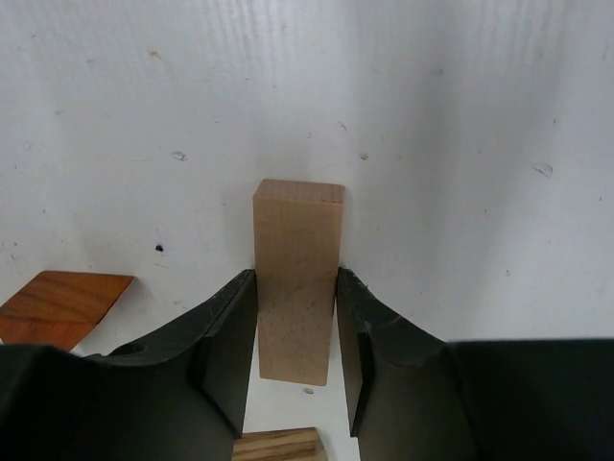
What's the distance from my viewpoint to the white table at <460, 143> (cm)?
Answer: 12
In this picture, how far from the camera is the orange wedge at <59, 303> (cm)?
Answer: 14
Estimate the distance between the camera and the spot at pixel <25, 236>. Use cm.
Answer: 15
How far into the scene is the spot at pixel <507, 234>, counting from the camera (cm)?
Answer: 14
